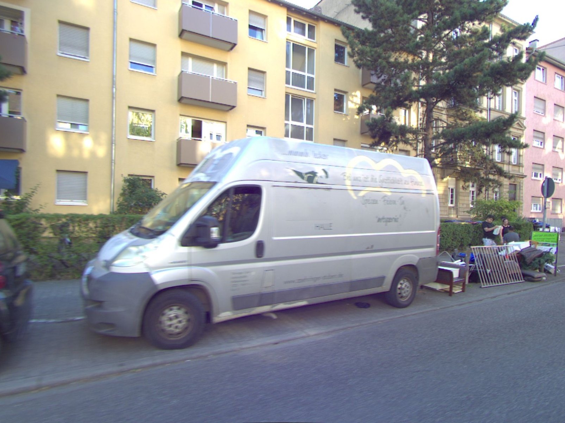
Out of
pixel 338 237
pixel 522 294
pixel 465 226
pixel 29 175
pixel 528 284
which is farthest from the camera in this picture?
pixel 465 226

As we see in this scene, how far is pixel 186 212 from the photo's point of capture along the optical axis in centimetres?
411

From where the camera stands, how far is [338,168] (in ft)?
17.5

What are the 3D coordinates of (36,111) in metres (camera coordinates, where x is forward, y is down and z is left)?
(13.05, -3.60, 9.16)

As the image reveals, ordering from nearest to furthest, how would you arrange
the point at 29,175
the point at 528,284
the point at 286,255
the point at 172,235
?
the point at 172,235
the point at 286,255
the point at 528,284
the point at 29,175

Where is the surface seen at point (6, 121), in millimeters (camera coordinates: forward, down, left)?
(11898, -2947, 9400)

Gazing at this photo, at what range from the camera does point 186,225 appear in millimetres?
4050

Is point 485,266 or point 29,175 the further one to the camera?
point 29,175

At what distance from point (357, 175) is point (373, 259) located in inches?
53.2

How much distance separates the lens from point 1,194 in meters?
12.7

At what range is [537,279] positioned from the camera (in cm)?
912

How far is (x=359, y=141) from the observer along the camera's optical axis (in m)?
21.0

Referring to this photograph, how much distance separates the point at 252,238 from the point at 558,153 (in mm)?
40602

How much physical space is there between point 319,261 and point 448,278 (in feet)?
11.9

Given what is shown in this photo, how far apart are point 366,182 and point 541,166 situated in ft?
115

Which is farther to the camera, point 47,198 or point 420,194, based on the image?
point 47,198

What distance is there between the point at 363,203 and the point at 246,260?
2.19 metres

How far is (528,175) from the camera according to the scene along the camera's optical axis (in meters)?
31.3

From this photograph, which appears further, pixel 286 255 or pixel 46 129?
pixel 46 129

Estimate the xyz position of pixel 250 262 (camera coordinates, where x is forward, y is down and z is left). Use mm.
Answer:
(4516, 637, 412)

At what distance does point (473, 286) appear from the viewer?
313 inches

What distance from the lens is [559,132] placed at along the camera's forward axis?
112ft

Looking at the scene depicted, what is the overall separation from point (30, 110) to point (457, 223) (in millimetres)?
17067
